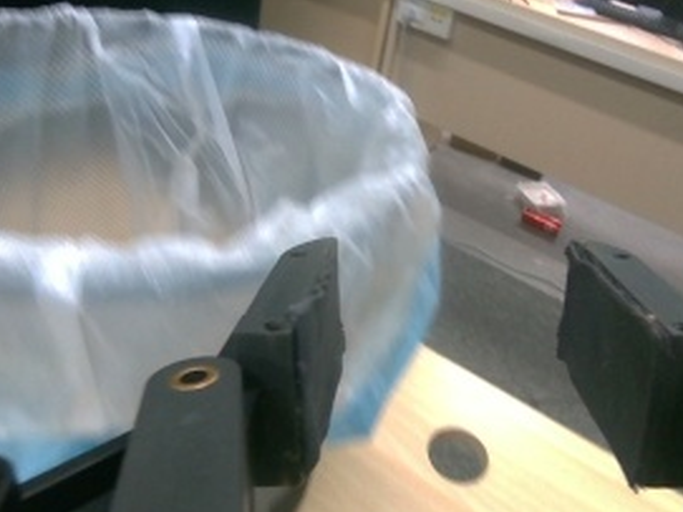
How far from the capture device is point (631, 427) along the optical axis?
2.86 inches

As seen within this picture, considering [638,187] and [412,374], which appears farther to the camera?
[638,187]

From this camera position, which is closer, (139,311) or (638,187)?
(139,311)

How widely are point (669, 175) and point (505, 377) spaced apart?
688 millimetres

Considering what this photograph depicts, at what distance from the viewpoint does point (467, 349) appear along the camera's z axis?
1.50 meters

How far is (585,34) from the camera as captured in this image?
1284mm

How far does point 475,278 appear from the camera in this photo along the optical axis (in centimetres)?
174.2

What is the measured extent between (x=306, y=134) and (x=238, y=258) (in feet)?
0.60

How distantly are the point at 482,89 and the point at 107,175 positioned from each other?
1.37 meters

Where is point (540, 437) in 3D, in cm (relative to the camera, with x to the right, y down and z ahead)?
(17.0, 15.4, 45.2)

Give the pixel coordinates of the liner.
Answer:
[97,215]

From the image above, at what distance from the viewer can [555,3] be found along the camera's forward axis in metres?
1.42

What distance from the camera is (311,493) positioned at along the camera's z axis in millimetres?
396

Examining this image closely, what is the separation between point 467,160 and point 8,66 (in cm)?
220.3

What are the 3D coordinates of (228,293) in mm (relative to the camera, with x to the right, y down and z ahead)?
(-32, 11, 162)

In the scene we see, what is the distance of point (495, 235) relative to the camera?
6.389 ft

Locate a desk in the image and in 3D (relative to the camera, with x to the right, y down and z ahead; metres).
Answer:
(676, 92), at (0.818, -0.400, 1.239)

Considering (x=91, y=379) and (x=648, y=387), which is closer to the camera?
(x=648, y=387)

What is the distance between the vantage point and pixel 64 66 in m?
0.31
